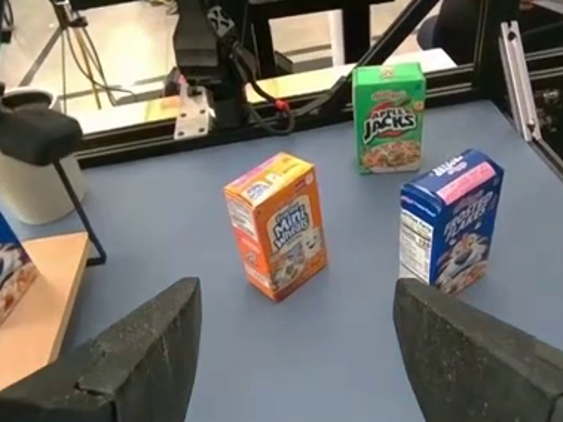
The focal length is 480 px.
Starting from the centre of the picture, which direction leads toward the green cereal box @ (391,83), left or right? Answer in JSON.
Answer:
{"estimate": "right"}
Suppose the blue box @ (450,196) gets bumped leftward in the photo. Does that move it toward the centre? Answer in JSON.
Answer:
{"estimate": "yes"}
